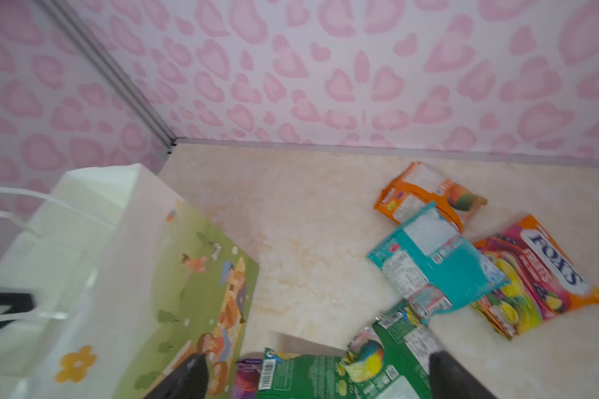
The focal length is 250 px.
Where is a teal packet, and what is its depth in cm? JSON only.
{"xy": [438, 272], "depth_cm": 36.6}
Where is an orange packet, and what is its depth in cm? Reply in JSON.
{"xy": [420, 187], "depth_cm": 44.1}
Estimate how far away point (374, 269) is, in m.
0.426
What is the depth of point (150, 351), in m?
0.254
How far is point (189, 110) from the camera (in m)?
0.657
